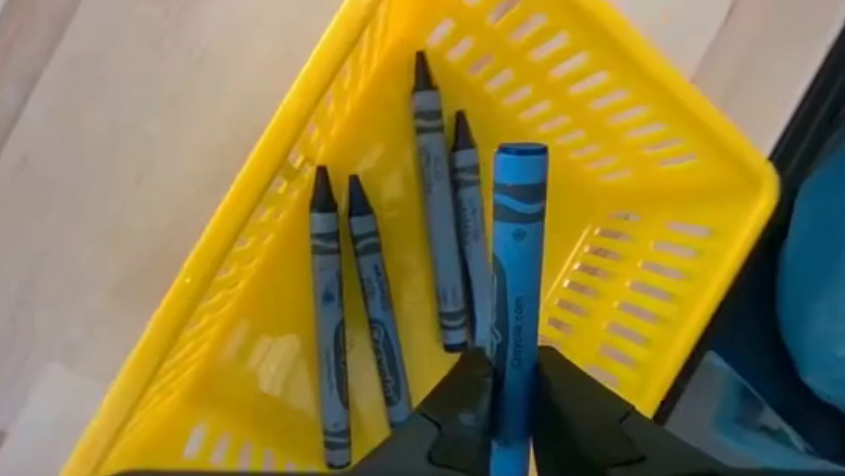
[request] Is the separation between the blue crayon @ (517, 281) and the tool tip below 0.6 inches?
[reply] No
